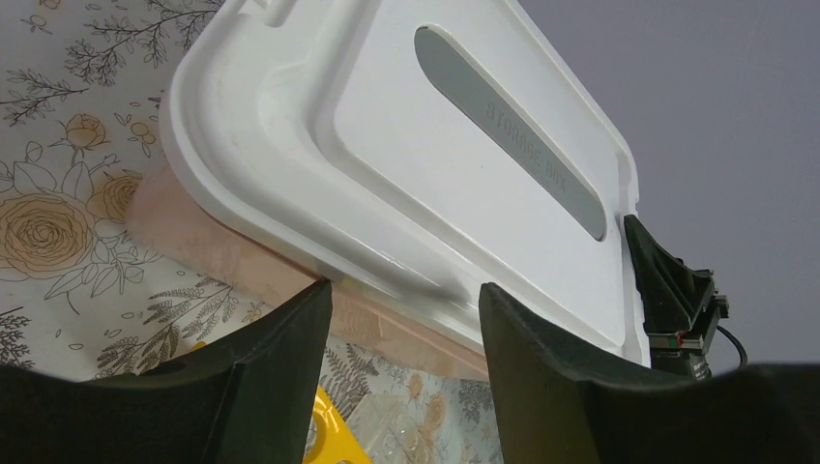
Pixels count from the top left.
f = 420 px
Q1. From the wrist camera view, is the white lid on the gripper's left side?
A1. yep

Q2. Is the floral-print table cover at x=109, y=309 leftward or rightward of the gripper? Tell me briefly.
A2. Left, that's it.

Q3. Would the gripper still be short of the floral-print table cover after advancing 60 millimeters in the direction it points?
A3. nope

